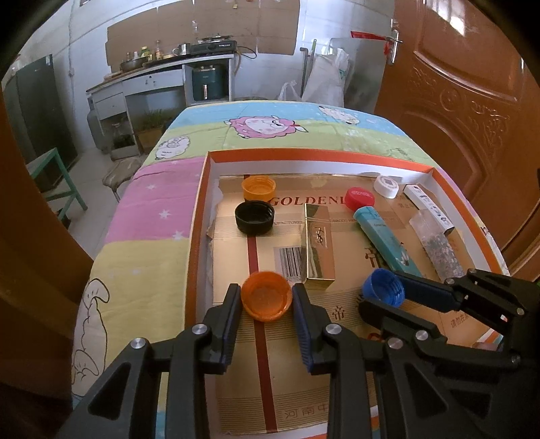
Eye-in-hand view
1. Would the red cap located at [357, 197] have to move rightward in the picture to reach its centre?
no
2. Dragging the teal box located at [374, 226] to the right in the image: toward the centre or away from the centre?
away from the centre
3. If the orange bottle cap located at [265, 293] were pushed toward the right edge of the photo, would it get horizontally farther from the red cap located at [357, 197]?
no
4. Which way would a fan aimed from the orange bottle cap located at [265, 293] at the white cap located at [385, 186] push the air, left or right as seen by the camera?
right
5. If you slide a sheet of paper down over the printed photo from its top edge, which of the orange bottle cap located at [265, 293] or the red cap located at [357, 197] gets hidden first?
the red cap
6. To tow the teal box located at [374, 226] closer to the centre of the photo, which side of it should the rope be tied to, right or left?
left
